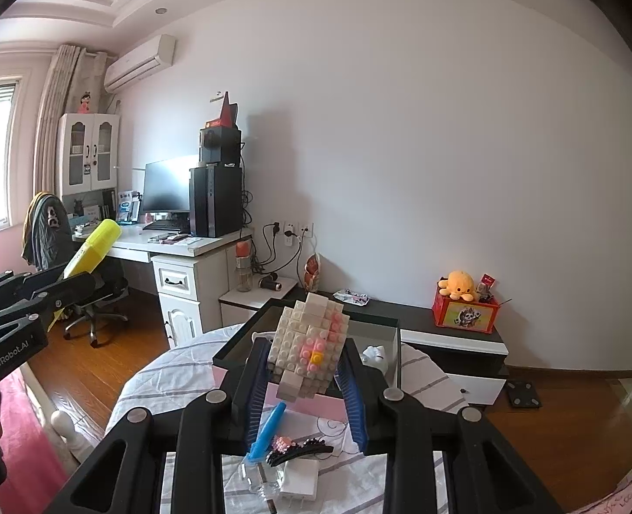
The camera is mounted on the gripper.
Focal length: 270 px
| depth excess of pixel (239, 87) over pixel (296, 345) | 1.3 m |
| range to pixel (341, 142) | 1.3 m |
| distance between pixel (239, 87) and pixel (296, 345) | 1.8 m |
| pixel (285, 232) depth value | 1.5 m |
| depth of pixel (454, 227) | 1.3 m |
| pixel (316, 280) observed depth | 1.5 m |
